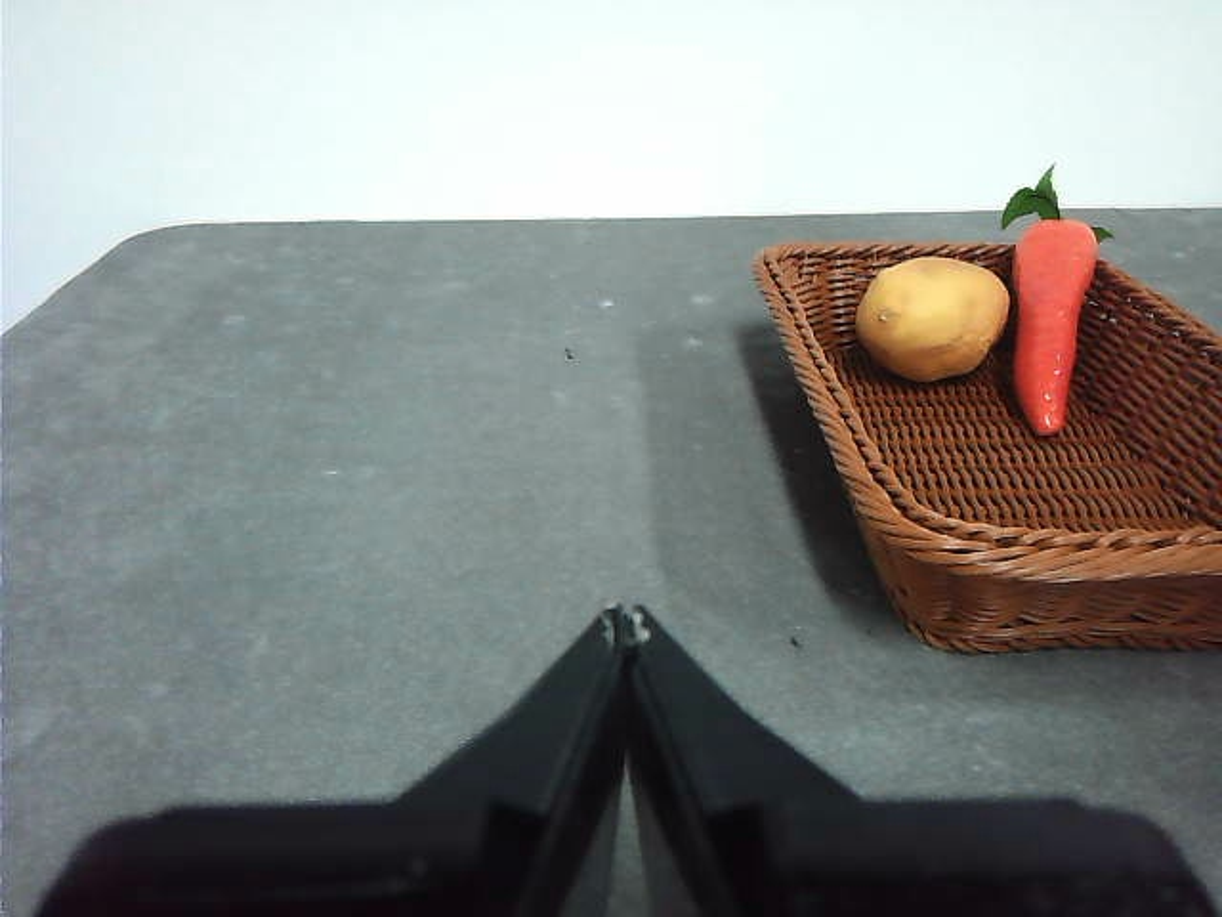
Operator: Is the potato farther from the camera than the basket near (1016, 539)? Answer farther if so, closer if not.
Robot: farther
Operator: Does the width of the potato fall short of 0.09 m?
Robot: Yes
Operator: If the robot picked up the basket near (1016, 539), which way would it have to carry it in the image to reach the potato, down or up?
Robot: up
